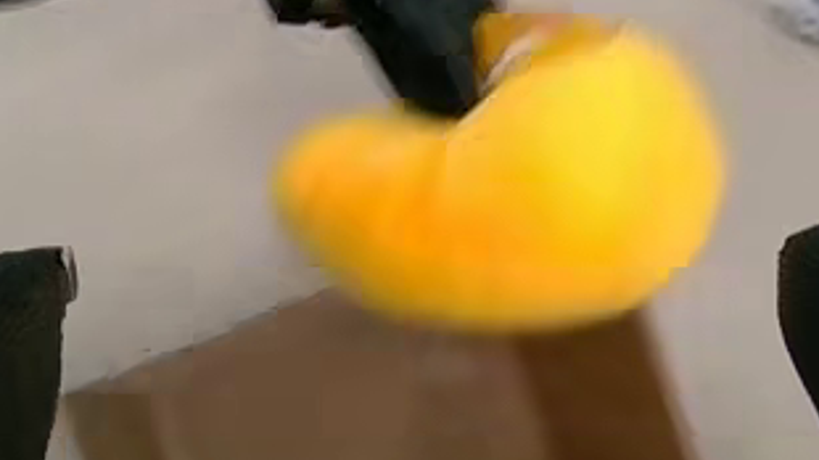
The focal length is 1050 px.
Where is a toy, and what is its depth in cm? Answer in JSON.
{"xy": [521, 196], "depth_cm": 16.7}
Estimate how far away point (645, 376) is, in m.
0.301
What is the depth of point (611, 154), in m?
0.168
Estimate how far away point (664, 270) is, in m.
0.174
